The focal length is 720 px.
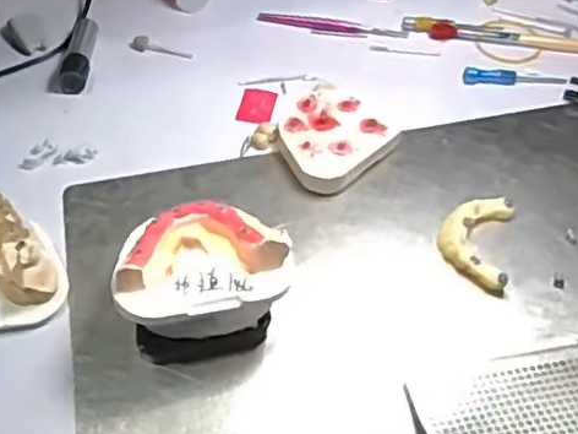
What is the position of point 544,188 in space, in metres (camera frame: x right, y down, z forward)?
(0.135, -0.016, 0.415)

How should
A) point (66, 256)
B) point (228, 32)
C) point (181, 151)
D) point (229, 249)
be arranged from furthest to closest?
1. point (228, 32)
2. point (181, 151)
3. point (66, 256)
4. point (229, 249)

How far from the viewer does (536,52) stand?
48.0 centimetres

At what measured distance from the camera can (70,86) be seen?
43.7 cm

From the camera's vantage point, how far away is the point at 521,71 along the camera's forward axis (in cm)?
47.2

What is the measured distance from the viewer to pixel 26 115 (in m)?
0.433

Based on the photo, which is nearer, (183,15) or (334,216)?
(334,216)

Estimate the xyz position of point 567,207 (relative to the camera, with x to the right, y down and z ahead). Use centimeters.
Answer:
(14.4, -0.5, 40.8)

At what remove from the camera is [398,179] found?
41.6 cm

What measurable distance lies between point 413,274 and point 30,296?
0.193 metres

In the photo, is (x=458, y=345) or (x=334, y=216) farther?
(x=334, y=216)

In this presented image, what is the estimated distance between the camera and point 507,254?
390mm

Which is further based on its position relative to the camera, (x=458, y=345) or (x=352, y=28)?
(x=352, y=28)

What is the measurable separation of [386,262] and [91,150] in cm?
18.0

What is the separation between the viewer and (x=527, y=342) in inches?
14.07

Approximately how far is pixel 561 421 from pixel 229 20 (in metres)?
0.312

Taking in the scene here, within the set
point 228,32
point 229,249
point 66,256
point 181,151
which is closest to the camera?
point 229,249

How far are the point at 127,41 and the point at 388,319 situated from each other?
9.87 inches

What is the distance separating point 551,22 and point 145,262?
1.064 ft

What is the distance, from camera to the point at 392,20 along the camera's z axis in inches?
19.39

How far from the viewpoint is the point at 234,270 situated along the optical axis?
32.6 centimetres

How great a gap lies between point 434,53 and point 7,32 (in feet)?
0.931

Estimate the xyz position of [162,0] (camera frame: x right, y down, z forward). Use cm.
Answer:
(-9.0, -15.3, 49.9)
